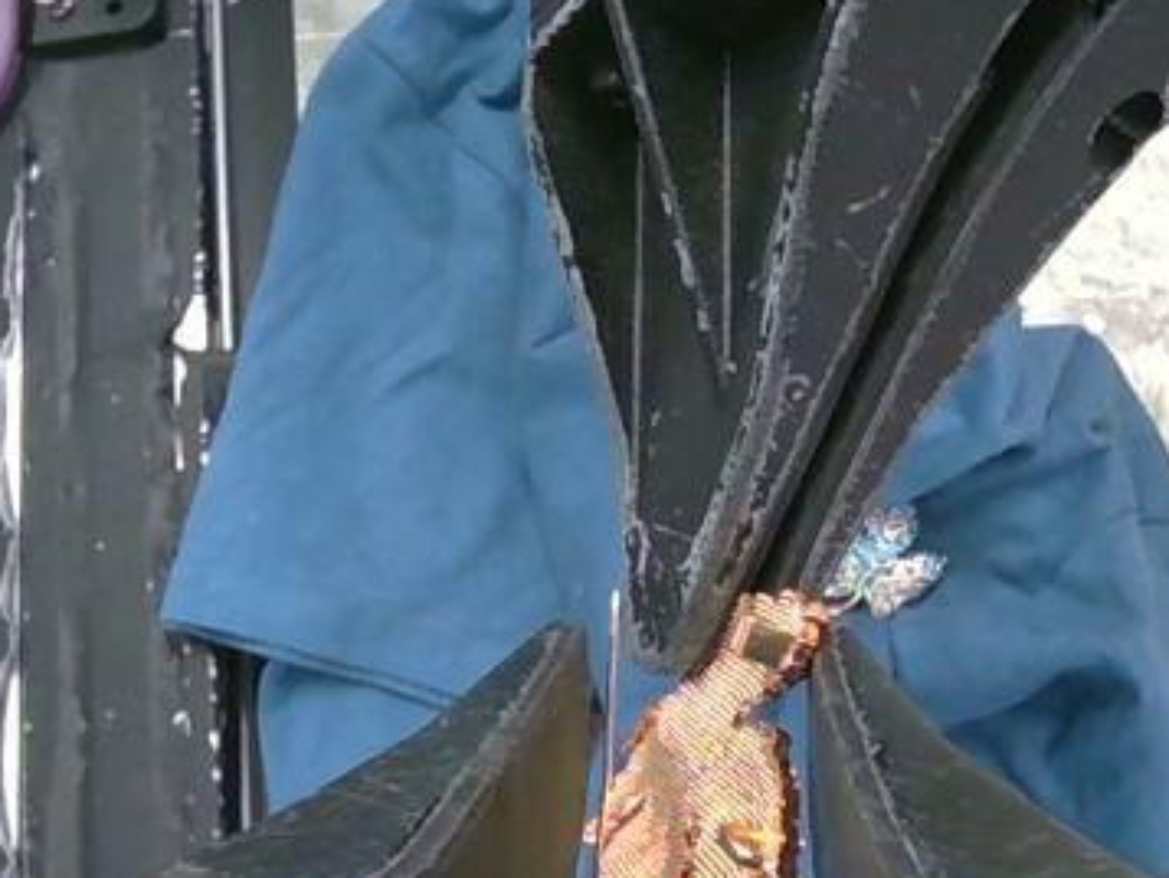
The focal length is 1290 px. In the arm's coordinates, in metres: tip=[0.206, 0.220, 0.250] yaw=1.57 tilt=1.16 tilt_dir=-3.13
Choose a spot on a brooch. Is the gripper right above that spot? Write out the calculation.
Brooch: pixel (695, 830)
Where the gripper would land: (692, 657)
Error right in the image ≈ 0.000 m
Error up in the image ≈ -0.019 m
Image right, in the arm's axes = (cos(yaw), sin(yaw)) = (cos(1.57), sin(1.57)) = (0.001, 1.000)
Image up, in the arm's axes = (-sin(yaw), cos(yaw)) = (-1.000, 0.001)
Move = error right × image right + error up × image up = 0.000 × (0.001, 1.000) + (-0.019) × (-1.000, 0.001) = (0.019, 0.000) m
Goal = tip + move = (0.206, 0.220) + (0.019, 0.000) = (0.225, 0.220) m
Distance to move = √(0.019² + 0.000²) = 0.019 m
Lined up (within 0.02 m)? 0.019 < 0.02, so yes
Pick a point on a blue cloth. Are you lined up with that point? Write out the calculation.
Blue cloth: pixel (410, 486)
Where the gripper would land: (692, 657)
Error right in the image ≈ -0.107 m
Error up in the image ≈ 0.092 m
Image right, in the arm's axes = (cos(yaw), sin(yaw)) = (cos(1.57), sin(1.57)) = (0.001, 1.000)
Image up, in the arm's axes = (-sin(yaw), cos(yaw)) = (-1.000, 0.001)
Move = error right × image right + error up × image up = -0.107 × (0.001, 1.000) + 0.092 × (-1.000, 0.001) = (-0.092, -0.107) m
Goal = tip + move = (0.206, 0.220) + (-0.092, -0.107) = (0.114, 0.113) m
Distance to move = √((-0.092)² + (-0.107)²) = 0.141 m
Lined up (within 0.02 m)? 0.141 ≥ 0.02, so no
